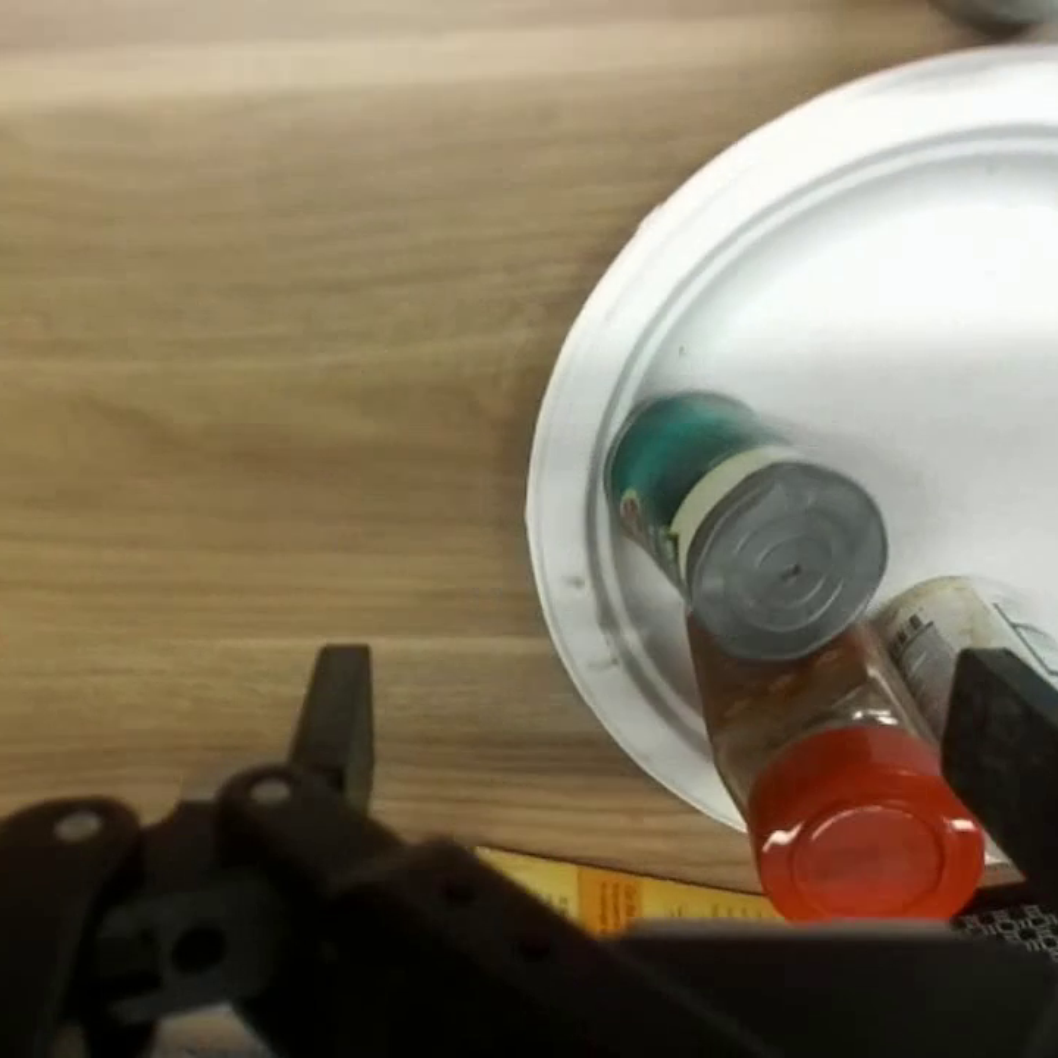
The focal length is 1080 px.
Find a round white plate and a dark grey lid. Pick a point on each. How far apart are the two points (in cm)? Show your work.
Round white plate: pixel (1026, 269), depth ≈ 26.6 cm
Dark grey lid: pixel (791, 538), depth ≈ 22.4 cm
Offset in the image plane ≈ 9.7 cm
Depth offset = 26.6 - 22.4 = 4.2 cm
Total distance = √(offset in the image plane² + depth offset²) = √(9.7² + 4.2²) = 10.6 cm
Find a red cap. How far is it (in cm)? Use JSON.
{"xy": [863, 828], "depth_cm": 21.0}
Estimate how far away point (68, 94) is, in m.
0.278
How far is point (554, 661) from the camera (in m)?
0.325
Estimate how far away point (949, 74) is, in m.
0.235
